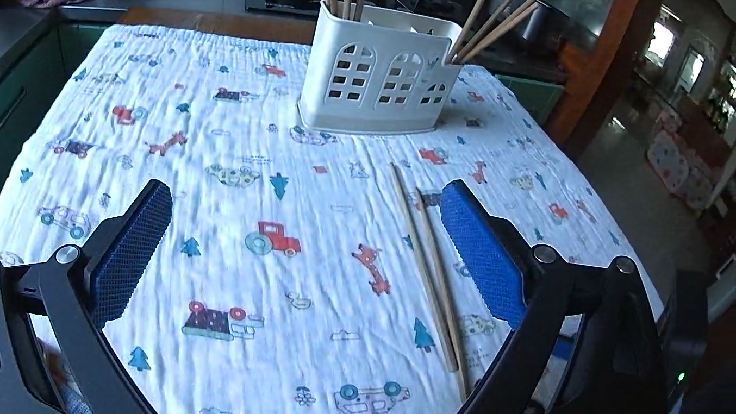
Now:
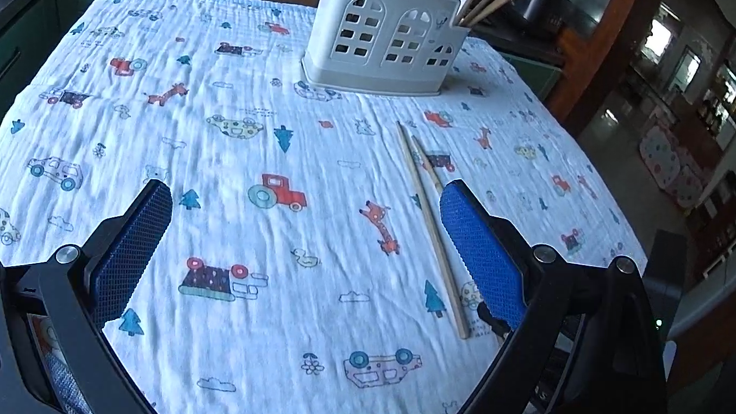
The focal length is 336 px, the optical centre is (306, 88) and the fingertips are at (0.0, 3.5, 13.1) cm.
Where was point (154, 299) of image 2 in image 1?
[160, 338]
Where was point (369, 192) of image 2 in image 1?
[362, 235]
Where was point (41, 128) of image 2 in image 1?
[49, 177]
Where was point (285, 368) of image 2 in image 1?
[280, 400]
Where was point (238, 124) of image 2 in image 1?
[236, 173]
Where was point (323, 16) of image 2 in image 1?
[316, 61]
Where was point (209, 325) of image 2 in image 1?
[210, 361]
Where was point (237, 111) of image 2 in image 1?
[235, 159]
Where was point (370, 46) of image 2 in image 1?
[363, 90]
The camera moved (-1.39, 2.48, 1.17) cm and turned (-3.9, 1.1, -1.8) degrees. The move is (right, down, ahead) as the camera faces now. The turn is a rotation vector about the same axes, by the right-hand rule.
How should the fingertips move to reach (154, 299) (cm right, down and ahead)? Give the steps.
Match in image 1: (160, 338)
Lens distortion: too large to triangulate
Depth ≈ 16.3 cm
Right of the camera ≈ -9.5 cm
Down from the camera ≈ 13.1 cm
Offset = (right, down, depth) - fingertips = (-9.5, 13.1, 16.3) - (0.0, 3.5, 13.1) = (-9.5, 9.6, 3.2) cm
If I closed now, would that point be between the fingertips? no
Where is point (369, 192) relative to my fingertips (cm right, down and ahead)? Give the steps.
Match in image 1: (362, 235)
Lens distortion: small
With the camera's turn undone = (362, 235) rotated by (3.9, -1.1, 1.8) degrees = (350, 210)
Disparity in x = 350 - 369 = -19 px
Pixels from centre = 350 - 306 = 44 px
Depth = (focal length · move right - pixels from centre · move ahead) / disparity = (336 · (-1.39) - 44 · 1.17) / (-19) = (-467.04 - 51.48) / (-19) = -518.52 / (-19) = 27.3 cm
Right of the camera ≈ 5.4 cm
Down from the camera ≈ 8.8 cm
Offset = (right, down, depth) - fingertips = (5.4, 8.8, 27.3) - (0.0, 3.5, 13.1) = (5.4, 5.3, 14.2) cm
If I closed now, would that point be between the fingertips? no
